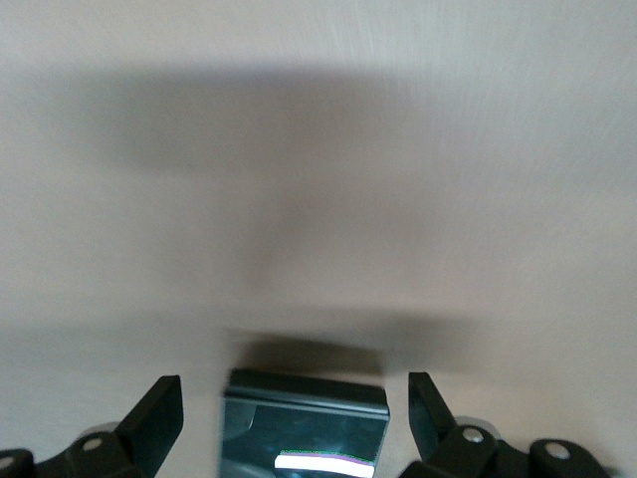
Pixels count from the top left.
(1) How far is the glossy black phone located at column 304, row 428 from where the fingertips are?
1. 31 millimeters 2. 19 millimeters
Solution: 2
